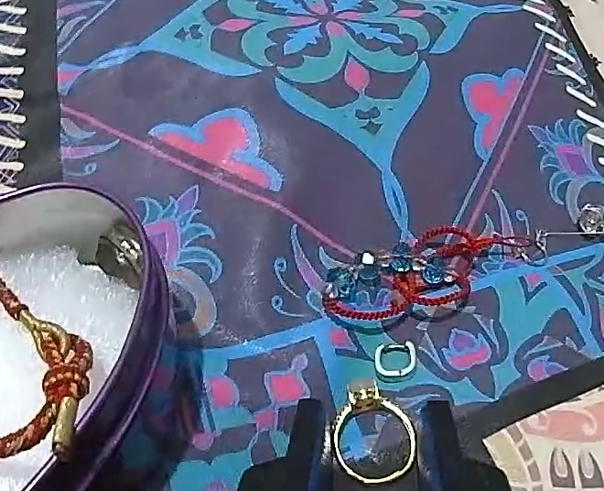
Q: Quick one: point <487, 281> nearer the lens than point <580, 149>?
Options: Yes | No
A: Yes
Q: How far does point <580, 149> sit from point <78, 389>?
Options: 37.9 centimetres | 83.0 centimetres | 181.6 centimetres | 17.3 centimetres
A: 17.3 centimetres
Q: Find the distance between point <91, 133> and the camera.
Options: 6.7 centimetres | 10.4 centimetres | 15.9 centimetres
A: 15.9 centimetres
Q: Give the depth of point <574, 442> relative to the camera.
Options: 2.3 centimetres | 3.9 centimetres | 6.7 centimetres | 11.5 centimetres
A: 11.5 centimetres
